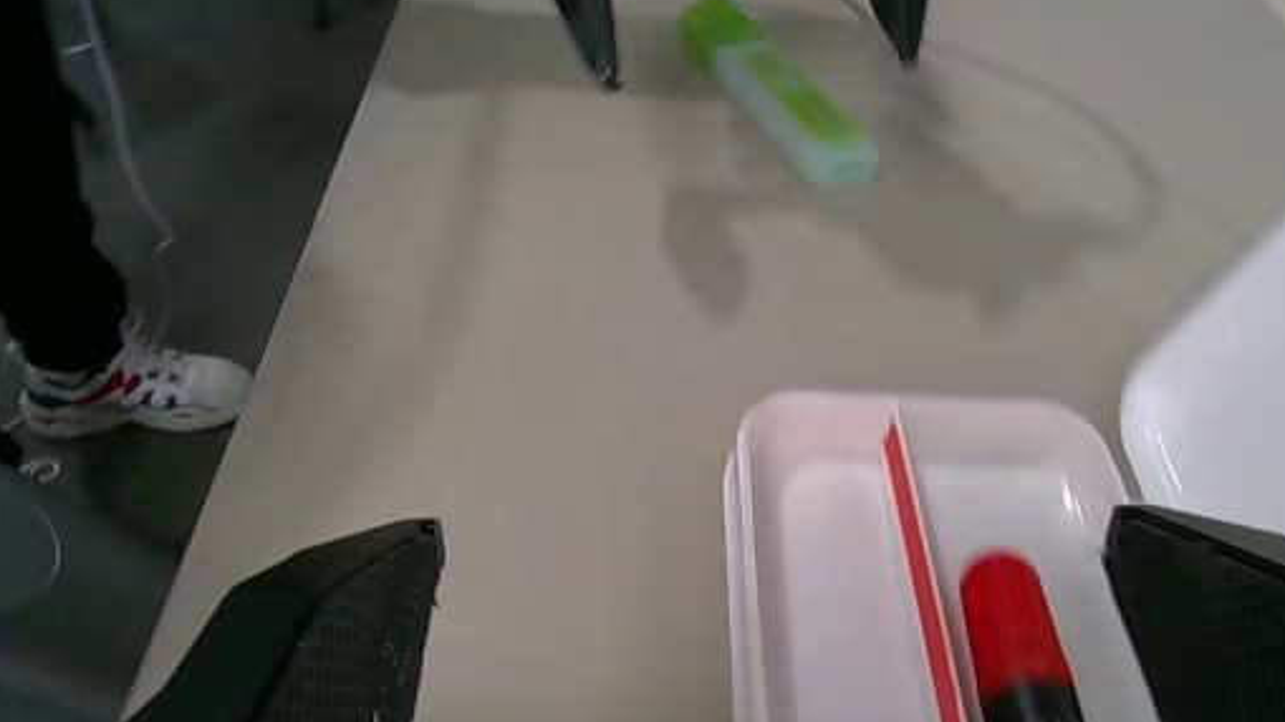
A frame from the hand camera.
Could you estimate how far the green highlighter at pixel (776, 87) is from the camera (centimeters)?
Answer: 34.3
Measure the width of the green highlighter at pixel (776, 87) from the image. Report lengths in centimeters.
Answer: 2.5
